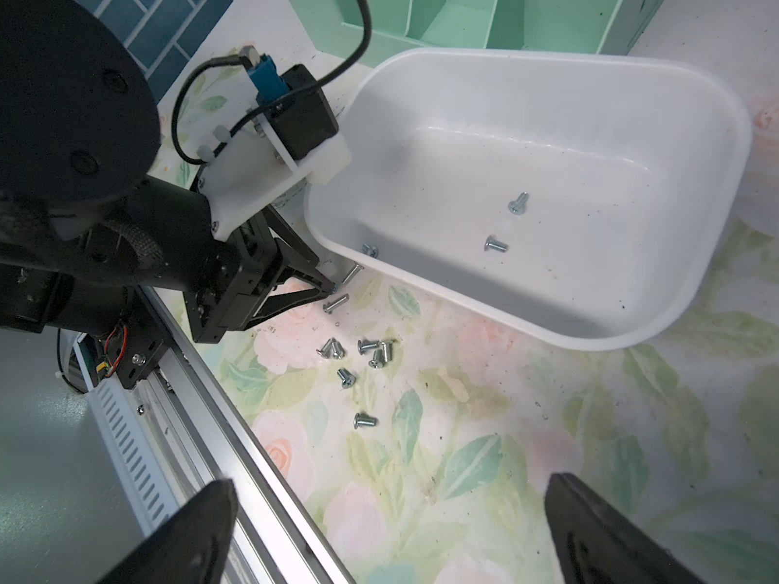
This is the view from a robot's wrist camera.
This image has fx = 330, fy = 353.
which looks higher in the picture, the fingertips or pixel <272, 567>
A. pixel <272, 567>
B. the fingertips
B
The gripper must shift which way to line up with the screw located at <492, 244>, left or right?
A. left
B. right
B
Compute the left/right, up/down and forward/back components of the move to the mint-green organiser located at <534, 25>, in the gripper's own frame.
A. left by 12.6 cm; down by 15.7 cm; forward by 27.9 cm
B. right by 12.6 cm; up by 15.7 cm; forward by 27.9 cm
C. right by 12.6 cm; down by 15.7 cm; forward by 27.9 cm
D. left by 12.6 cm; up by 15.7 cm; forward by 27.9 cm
B
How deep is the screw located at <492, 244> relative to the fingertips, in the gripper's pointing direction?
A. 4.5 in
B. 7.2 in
B
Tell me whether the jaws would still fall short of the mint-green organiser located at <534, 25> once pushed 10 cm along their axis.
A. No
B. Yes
B
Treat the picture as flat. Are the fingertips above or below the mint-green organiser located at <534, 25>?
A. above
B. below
B
